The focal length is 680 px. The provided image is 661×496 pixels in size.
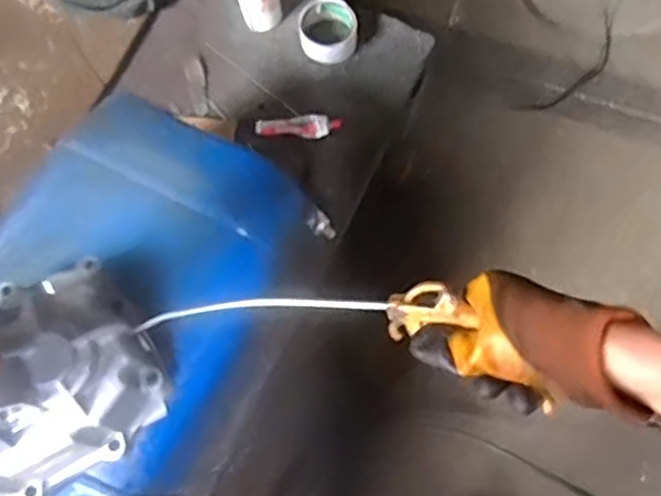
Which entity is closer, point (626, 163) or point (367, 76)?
point (367, 76)

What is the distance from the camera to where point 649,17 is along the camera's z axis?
154.6 centimetres

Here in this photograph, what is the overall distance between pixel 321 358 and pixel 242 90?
457 millimetres

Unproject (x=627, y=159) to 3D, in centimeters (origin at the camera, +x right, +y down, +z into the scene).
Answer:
(63.1, -18.9, 144.1)

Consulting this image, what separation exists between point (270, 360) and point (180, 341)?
22.8 centimetres

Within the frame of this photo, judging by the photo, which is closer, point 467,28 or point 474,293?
point 474,293

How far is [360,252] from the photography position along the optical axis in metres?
1.558

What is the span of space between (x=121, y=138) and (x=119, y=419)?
0.945ft

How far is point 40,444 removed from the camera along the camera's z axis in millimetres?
563

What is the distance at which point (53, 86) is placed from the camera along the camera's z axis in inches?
40.49

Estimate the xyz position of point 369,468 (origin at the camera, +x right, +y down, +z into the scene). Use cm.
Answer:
(6.5, 36.7, 114.7)

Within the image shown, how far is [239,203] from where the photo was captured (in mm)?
708

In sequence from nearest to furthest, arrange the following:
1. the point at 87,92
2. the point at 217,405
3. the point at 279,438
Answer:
the point at 217,405 < the point at 87,92 < the point at 279,438

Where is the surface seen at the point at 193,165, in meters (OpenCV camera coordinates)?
(-0.143, -0.086, 0.714)

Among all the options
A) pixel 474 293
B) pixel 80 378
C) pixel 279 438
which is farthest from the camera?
pixel 279 438

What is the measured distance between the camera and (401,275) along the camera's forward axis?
155.5 cm

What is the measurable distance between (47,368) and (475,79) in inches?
48.07

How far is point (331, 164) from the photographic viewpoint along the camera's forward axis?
0.987m

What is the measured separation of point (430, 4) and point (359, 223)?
1.756ft

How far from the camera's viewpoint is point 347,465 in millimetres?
1160

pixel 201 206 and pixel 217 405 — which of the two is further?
pixel 217 405

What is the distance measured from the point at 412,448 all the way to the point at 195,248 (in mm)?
626

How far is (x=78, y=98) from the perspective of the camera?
1.025m
